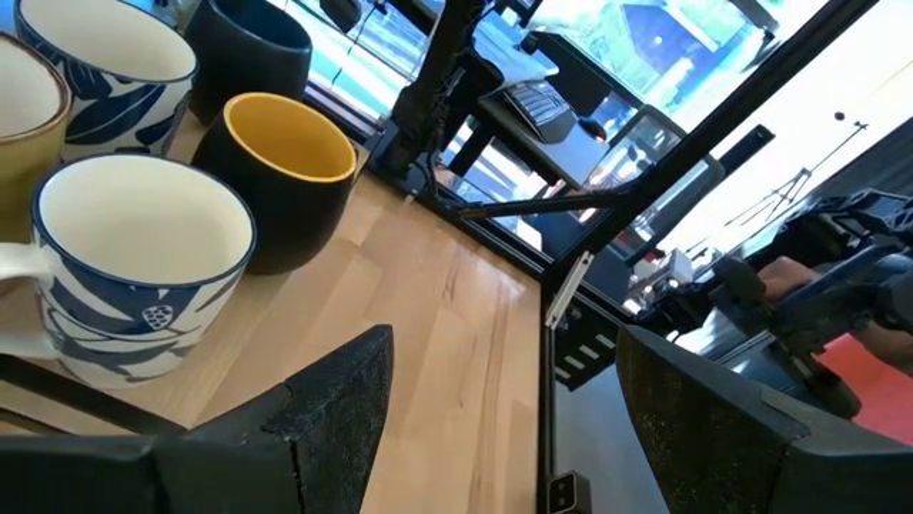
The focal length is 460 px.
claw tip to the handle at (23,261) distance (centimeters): 19.1
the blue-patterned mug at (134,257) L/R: left
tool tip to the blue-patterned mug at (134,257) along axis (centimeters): 9.6
